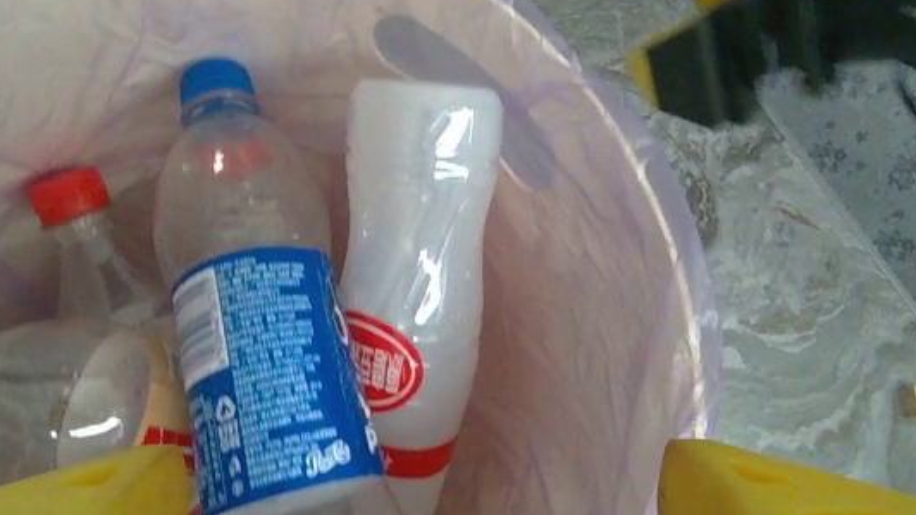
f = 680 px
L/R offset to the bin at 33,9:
left by 12.7 cm
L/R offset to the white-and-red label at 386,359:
left by 1.1 cm
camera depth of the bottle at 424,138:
22.8 cm
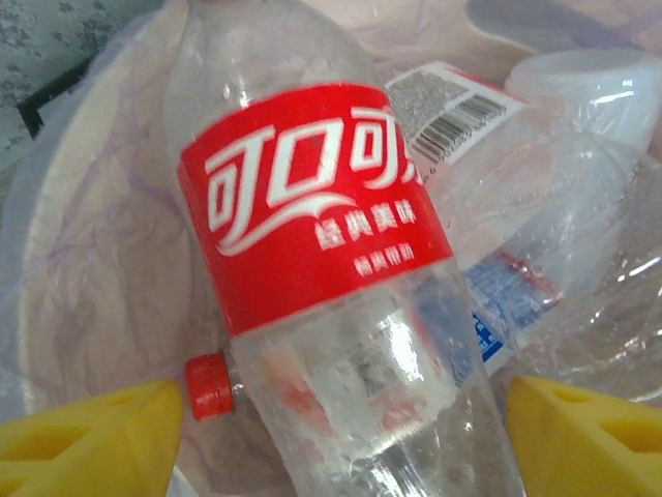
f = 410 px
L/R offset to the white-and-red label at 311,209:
left by 0.6 cm
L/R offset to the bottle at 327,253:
left by 0.3 cm
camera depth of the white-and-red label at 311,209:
8.5 cm
